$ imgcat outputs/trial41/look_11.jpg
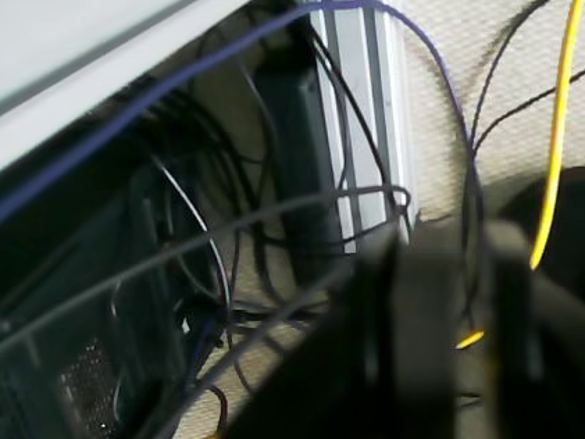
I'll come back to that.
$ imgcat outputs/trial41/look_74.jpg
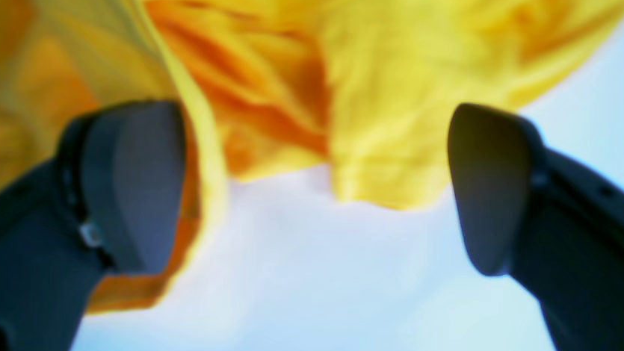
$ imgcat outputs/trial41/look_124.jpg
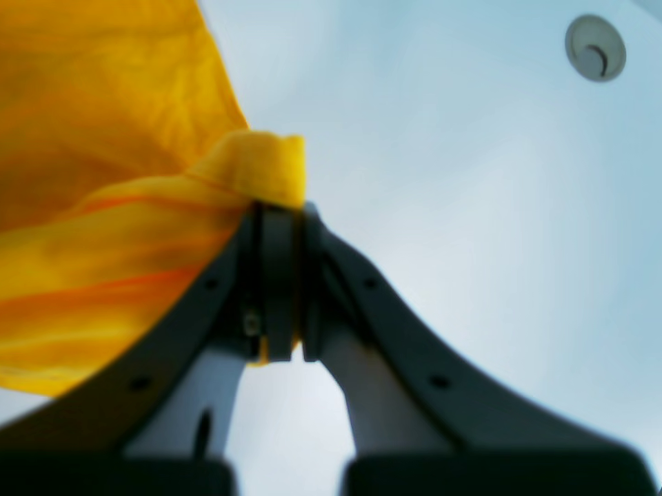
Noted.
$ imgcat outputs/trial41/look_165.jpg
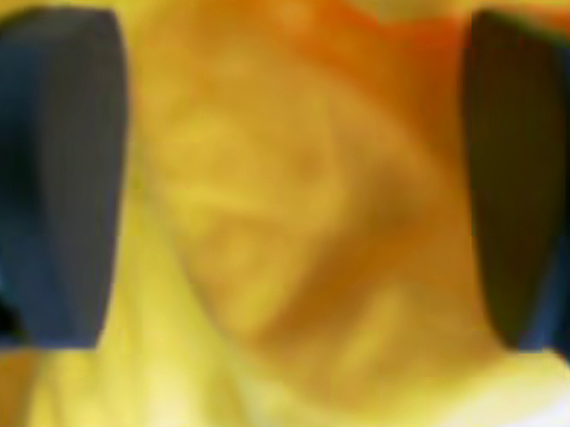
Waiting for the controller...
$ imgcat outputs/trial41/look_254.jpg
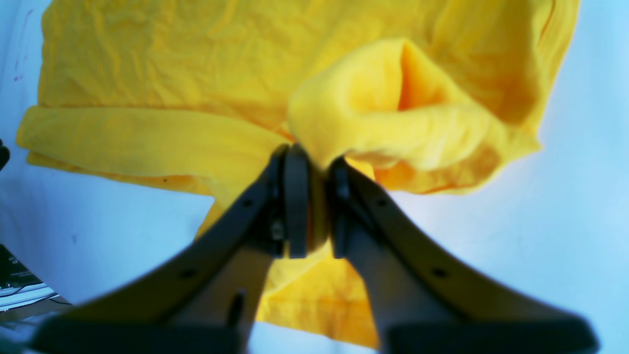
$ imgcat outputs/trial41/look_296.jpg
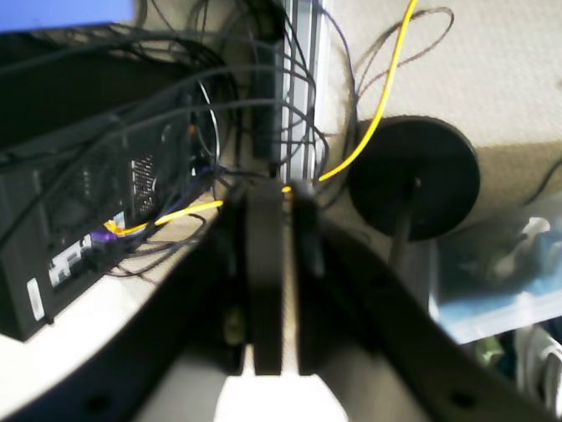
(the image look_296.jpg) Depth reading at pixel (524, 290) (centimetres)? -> 54cm
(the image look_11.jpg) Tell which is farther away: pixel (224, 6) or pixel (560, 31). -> pixel (560, 31)
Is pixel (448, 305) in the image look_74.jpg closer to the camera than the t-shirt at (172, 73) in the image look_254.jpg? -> yep
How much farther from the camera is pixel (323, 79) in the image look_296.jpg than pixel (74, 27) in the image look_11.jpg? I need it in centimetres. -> 52cm
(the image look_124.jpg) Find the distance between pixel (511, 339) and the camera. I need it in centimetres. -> 36cm
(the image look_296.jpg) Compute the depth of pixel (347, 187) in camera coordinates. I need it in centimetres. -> 80cm
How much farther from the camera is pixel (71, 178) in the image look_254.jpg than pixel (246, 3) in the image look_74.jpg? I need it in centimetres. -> 22cm
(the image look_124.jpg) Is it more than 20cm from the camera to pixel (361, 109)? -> yep
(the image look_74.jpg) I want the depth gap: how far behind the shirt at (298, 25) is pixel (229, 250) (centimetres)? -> 3cm
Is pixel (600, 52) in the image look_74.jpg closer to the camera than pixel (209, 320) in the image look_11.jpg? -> yep
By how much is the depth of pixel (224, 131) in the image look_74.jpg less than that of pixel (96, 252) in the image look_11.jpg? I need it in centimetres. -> 43cm
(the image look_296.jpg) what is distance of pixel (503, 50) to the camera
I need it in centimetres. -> 66cm
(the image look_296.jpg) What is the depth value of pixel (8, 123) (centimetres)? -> 49cm
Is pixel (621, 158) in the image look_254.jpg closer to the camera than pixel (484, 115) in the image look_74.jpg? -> nope
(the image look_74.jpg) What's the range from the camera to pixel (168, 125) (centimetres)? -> 9cm
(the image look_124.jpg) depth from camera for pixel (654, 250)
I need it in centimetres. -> 40cm
